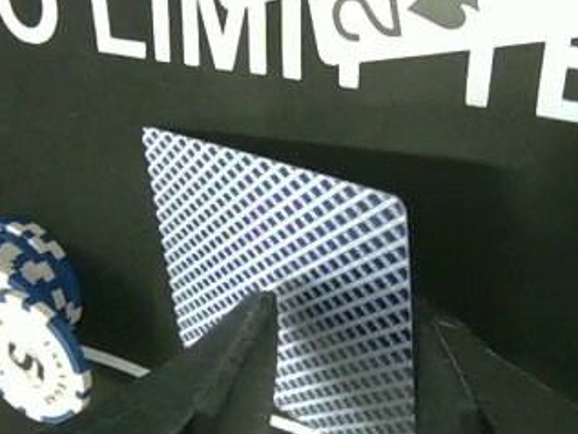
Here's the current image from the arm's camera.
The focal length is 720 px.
Query: What is the depth value of the spot at pixel (374,82) (m)? A rough figure will do.
Result: I'd estimate 0.14 metres.
Query: How far are the spot at pixel (571,323) and the spot at pixel (341,134) from each other (m)? A rough figure will do.
Result: Straight line: 0.06 metres.
Query: From the camera, how far is the spot at pixel (217,93) (m)? A rough figure will do.
Result: Somewhere near 0.16 metres.
